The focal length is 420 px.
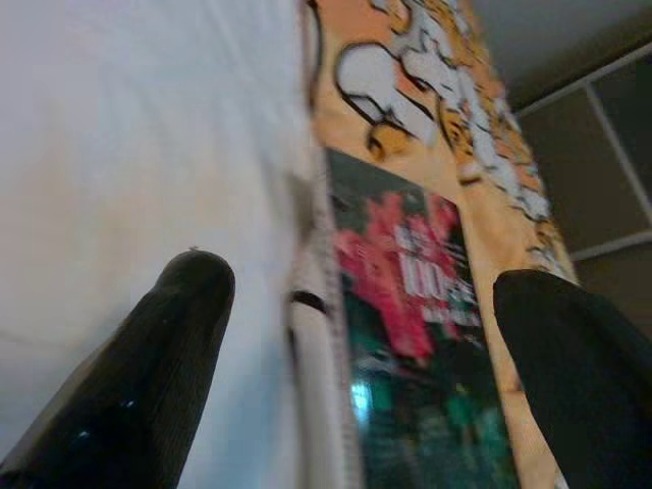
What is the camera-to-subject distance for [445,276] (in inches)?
10.23

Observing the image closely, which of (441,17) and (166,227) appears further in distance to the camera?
(441,17)

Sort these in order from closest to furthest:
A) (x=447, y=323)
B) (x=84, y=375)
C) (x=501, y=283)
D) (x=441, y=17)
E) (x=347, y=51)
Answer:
1. (x=84, y=375)
2. (x=501, y=283)
3. (x=447, y=323)
4. (x=347, y=51)
5. (x=441, y=17)

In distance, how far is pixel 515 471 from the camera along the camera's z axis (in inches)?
9.57

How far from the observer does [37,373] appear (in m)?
0.11

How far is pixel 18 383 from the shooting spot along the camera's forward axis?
0.11 metres

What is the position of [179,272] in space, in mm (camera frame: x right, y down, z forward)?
(-31, 6, 86)

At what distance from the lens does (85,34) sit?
6.33 inches

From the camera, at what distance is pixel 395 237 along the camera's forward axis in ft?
0.77

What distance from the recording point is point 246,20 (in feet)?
0.81

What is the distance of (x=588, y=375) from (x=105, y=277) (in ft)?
0.45

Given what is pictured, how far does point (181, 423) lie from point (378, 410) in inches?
4.91

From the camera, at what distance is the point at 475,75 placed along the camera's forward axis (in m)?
0.69

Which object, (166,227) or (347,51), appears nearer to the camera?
(166,227)

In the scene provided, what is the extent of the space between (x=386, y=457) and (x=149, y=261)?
0.410 ft

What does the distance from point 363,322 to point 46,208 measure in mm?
131

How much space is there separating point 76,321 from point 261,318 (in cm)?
7.2

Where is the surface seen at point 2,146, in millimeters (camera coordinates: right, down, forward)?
(-100, -30, 126)

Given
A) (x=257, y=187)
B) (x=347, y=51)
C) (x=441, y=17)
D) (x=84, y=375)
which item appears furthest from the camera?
(x=441, y=17)

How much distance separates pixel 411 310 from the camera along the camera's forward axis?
0.22m

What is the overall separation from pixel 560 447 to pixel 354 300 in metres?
0.12

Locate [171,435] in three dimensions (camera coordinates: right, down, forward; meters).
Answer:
(-0.026, 0.031, 0.068)

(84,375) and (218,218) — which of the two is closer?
(84,375)
